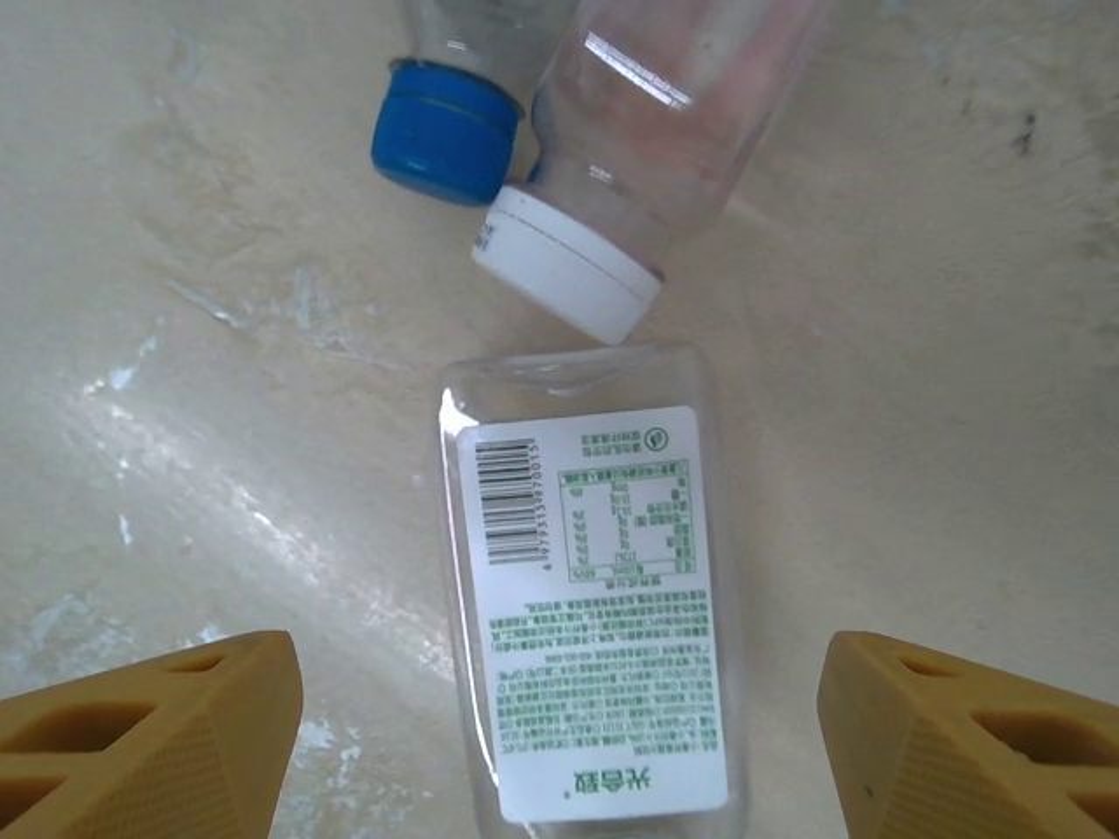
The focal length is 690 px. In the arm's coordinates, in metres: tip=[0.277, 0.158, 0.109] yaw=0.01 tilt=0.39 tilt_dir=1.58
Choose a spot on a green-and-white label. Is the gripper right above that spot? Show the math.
Green-and-white label: pixel (595, 612)
Spot straight below the gripper: (562, 550)
Gap right in the picture: about 0.007 m
Gap up in the picture: about -0.014 m
Picture right, in the arm's axes = (cos(yaw), sin(yaw)) = (cos(0.01), sin(0.01)) = (1.000, 0.010)
Picture up, in the arm's axes = (-sin(yaw), cos(yaw)) = (-0.010, 1.000)
Move = gap right * picture right + gap up * picture up = 0.007 * (1.000, 0.010) + (-0.014) * (-0.010, 1.000) = (0.007, -0.014) m
Target = tip + move = (0.277, 0.158) + (0.007, -0.014) = (0.284, 0.144) m
Distance to move = sqrt(0.007^2 + (-0.014)^2) = 0.016 m
Lined up (within 0.02 m)? 0.016 < 0.02, so yes
